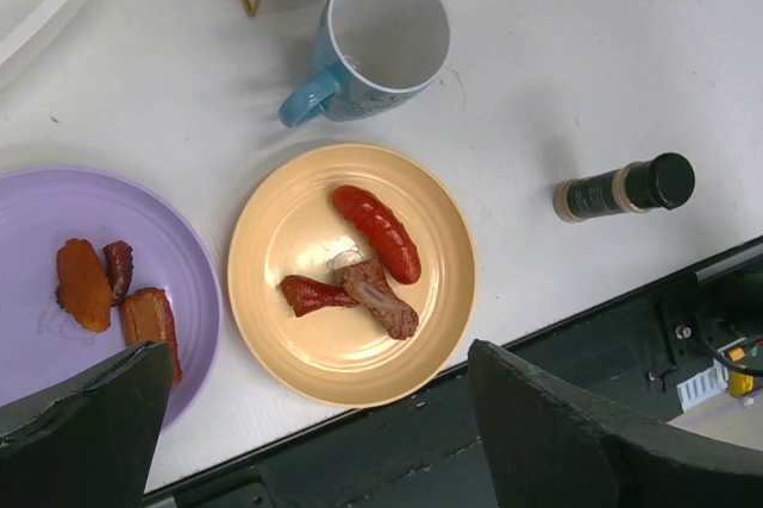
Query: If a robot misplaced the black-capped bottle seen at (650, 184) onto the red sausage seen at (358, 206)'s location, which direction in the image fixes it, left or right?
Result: right
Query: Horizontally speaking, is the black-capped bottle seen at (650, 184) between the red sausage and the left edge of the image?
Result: no
